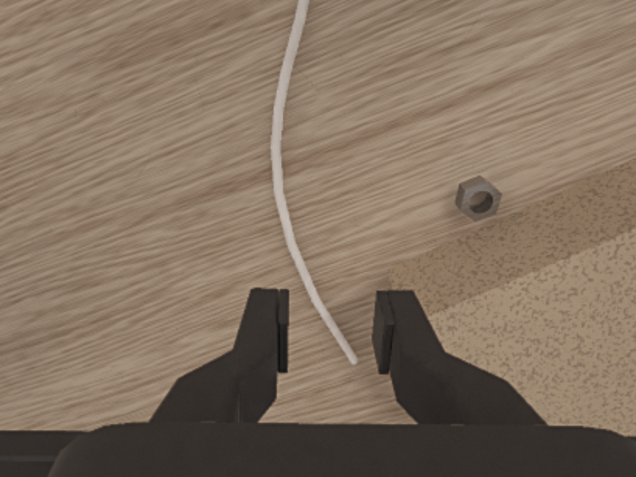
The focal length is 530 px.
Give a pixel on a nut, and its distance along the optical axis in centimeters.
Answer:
[485,205], 36.9 centimeters

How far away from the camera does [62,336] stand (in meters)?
0.411

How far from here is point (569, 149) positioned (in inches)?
14.23

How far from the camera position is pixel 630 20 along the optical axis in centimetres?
32.6

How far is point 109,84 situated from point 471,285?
26.0cm

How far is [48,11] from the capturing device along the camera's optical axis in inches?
12.06

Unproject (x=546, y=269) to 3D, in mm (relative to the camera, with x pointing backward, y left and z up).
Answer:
(-318, -135, -18)

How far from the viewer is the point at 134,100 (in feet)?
1.089

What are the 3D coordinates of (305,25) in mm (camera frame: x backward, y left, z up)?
(-317, 8, 128)

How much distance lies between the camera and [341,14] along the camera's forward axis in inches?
12.43

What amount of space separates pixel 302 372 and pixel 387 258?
124 millimetres

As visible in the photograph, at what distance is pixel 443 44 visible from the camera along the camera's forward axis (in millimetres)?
326

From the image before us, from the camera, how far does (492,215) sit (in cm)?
36.5
